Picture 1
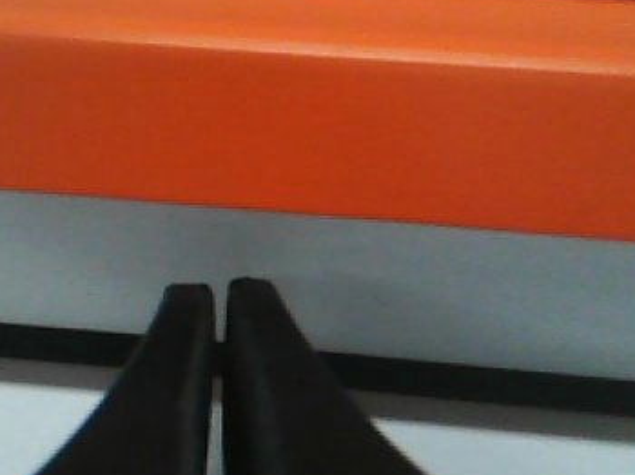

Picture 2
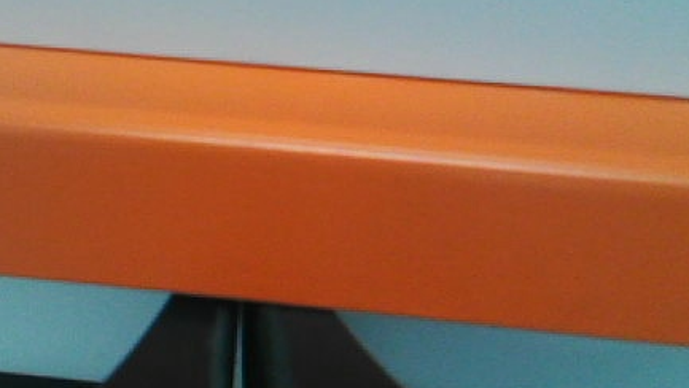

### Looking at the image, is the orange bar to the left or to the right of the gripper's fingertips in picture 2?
right

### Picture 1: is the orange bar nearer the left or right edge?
right

